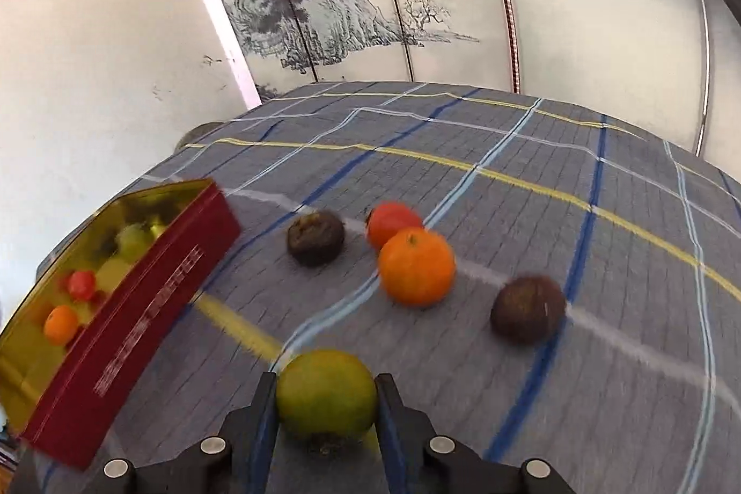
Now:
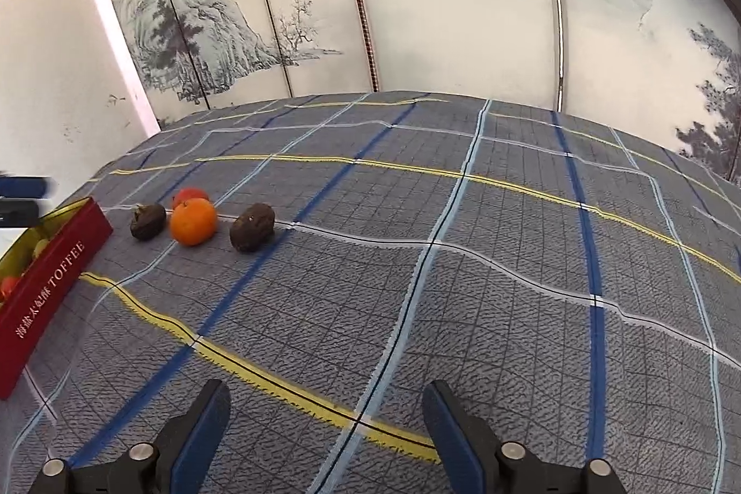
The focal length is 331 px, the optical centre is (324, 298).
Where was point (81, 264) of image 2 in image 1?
[195, 282]
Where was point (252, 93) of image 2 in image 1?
[367, 70]
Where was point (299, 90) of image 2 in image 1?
[423, 74]
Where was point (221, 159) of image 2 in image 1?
[394, 152]
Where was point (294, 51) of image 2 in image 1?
[420, 31]
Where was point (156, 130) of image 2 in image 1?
[255, 96]
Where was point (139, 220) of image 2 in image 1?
[307, 237]
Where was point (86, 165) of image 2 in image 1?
[176, 124]
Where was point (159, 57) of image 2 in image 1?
[261, 21]
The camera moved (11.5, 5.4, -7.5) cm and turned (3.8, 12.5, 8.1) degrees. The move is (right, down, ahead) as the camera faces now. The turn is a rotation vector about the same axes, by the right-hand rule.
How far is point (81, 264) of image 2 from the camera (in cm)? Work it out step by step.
Match in image 1: (195, 282)
Lens distortion: too large to triangulate
Depth: about 27.6 cm
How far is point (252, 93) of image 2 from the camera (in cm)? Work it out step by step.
Match in image 1: (367, 70)
Lens distortion: too large to triangulate
Depth: about 117.9 cm
